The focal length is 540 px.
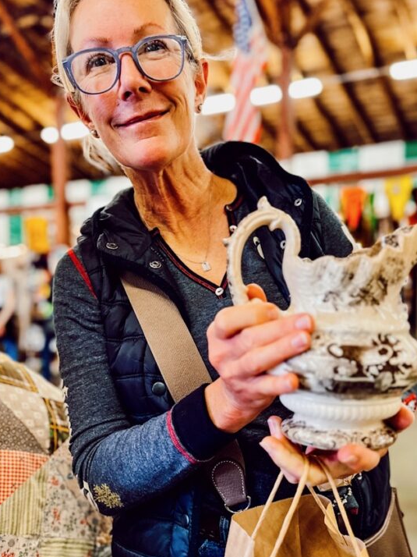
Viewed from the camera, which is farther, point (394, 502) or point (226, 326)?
point (394, 502)

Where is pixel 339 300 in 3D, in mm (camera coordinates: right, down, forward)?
(159, 27, 646)

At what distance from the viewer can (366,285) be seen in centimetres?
64

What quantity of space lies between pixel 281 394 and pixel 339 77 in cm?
963

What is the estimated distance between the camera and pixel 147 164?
97cm

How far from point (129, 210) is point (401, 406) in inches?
23.7

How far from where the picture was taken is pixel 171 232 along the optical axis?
105 cm

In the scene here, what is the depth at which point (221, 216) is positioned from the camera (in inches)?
42.9

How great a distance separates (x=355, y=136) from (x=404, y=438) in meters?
7.71

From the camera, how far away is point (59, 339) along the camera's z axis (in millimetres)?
963

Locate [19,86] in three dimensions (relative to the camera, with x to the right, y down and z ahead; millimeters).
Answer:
(-3696, -3746, 11115)

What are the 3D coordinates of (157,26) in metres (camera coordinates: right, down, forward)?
(-0.09, -0.44, 0.98)

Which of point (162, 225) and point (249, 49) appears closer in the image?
point (162, 225)

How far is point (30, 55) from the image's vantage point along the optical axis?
26.0ft

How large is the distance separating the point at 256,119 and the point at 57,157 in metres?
4.10

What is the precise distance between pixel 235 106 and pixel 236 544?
4.69m

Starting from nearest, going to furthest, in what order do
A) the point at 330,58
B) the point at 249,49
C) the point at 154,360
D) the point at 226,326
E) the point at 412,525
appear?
the point at 226,326 < the point at 154,360 < the point at 412,525 < the point at 249,49 < the point at 330,58

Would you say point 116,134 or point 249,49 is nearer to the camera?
point 116,134

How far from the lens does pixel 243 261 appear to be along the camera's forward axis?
1.01 metres

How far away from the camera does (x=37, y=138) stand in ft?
42.8

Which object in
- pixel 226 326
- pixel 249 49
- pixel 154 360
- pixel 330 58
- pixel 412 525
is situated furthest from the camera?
pixel 330 58

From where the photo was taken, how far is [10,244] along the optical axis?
14.7m

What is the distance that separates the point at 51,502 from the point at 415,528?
2.80m
